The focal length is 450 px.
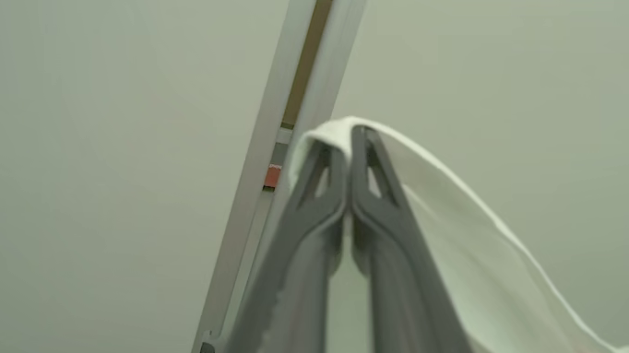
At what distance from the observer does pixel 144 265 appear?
0.533 metres

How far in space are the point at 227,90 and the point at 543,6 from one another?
469 millimetres

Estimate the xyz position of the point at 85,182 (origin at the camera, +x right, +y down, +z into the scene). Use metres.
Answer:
(-0.237, 0.005, 0.479)

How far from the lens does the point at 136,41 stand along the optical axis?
448 mm

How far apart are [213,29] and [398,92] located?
0.809 ft

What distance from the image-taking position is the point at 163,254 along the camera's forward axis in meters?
0.536

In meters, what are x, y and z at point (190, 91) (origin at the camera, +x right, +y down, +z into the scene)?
(-0.133, -0.092, 0.484)

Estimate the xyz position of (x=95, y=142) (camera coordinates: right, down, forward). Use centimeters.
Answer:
(-22.4, -3.6, 46.9)

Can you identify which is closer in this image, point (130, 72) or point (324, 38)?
point (130, 72)

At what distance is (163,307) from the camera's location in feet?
1.832

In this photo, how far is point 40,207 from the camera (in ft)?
1.552

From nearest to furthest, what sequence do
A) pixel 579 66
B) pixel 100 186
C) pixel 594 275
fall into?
pixel 100 186
pixel 579 66
pixel 594 275

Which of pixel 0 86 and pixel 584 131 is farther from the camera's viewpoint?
pixel 584 131

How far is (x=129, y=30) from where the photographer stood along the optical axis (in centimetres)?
44.2

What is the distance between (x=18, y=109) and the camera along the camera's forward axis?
43.5cm

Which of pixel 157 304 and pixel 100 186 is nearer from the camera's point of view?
pixel 100 186

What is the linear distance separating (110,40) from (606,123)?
762 millimetres

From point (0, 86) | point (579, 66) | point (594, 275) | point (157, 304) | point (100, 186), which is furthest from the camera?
point (594, 275)

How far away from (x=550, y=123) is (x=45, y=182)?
2.253 ft

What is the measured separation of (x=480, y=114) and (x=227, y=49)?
37.2 cm

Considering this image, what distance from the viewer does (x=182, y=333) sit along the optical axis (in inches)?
22.72

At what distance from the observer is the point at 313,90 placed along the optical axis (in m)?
0.531

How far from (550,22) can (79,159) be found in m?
0.643
